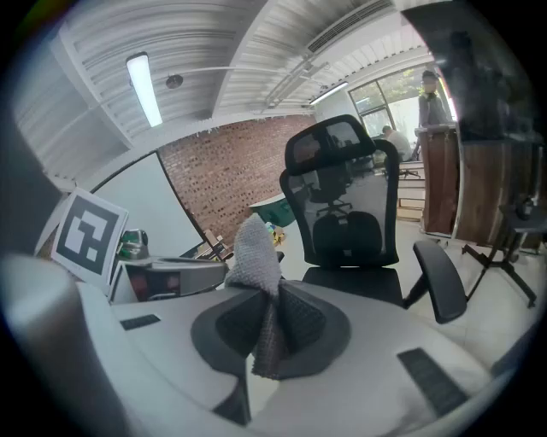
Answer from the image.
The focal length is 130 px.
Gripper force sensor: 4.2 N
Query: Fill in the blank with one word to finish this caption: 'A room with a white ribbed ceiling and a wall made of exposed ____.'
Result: Brick
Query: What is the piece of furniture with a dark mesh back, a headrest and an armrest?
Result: An office chair
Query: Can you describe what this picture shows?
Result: A fisheye view from a gripper holding a grey, textured cloth-like item, with a black mesh office chair, a brick wall and people in the background of a bright workspace.
Query: What distance is the chair at pixel x=346, y=206 from the camera at?
Result: 0.48 m
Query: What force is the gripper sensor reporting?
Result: The gripper force sensor is reporting 4.2 N.
